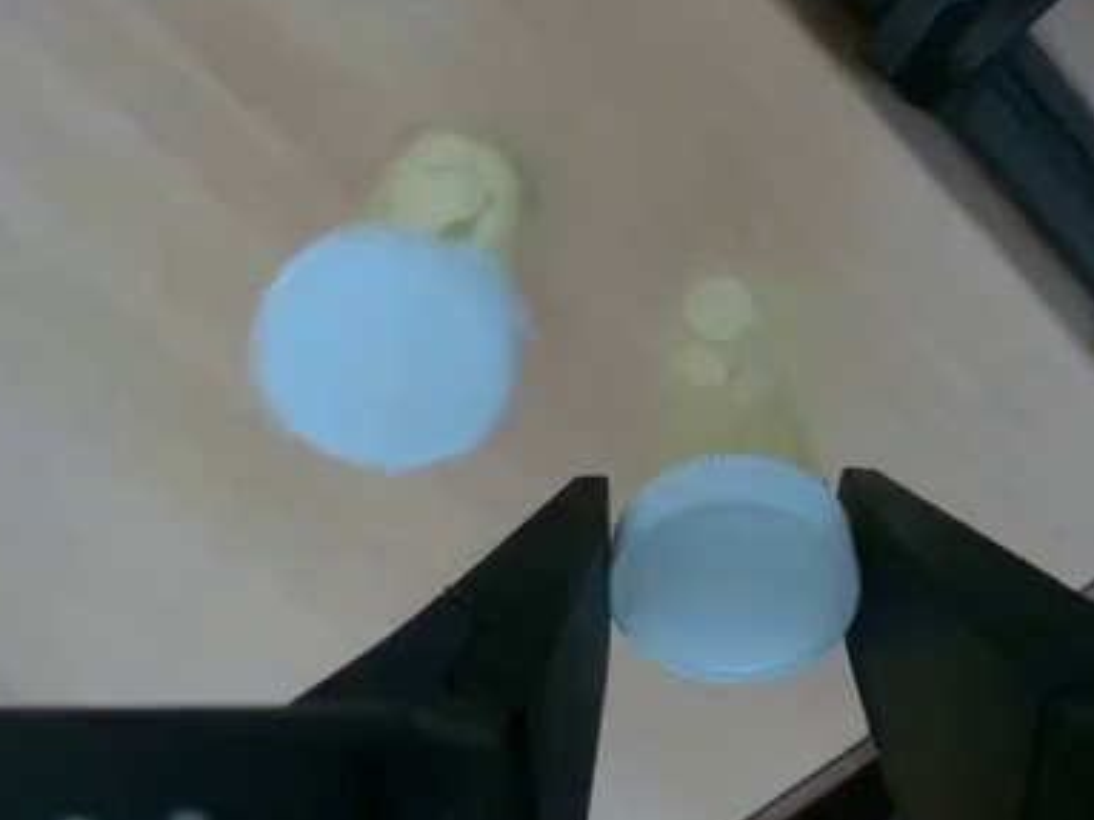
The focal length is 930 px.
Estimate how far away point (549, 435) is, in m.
0.17
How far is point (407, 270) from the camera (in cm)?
8.8
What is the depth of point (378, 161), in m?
0.14
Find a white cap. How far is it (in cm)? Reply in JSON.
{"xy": [738, 581], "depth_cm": 9.3}
